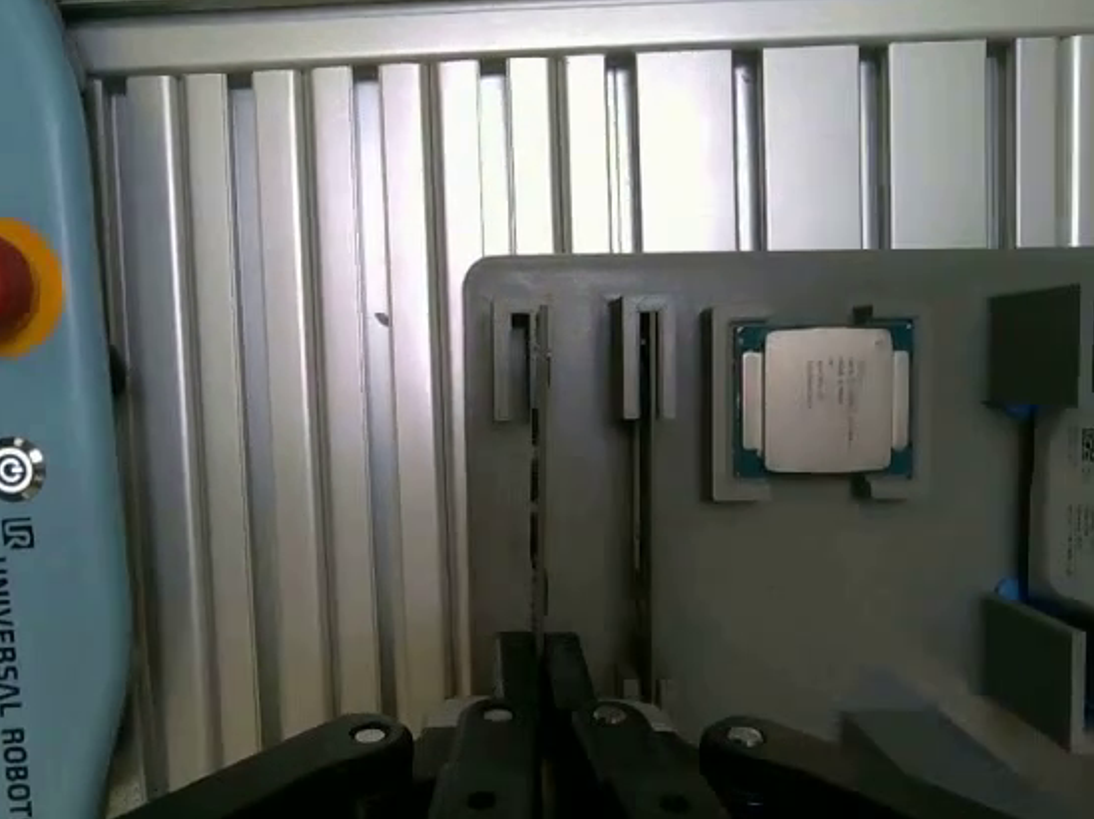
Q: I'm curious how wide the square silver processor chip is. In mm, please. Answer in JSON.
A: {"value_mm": 38}
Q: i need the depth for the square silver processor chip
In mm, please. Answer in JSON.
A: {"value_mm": 229}
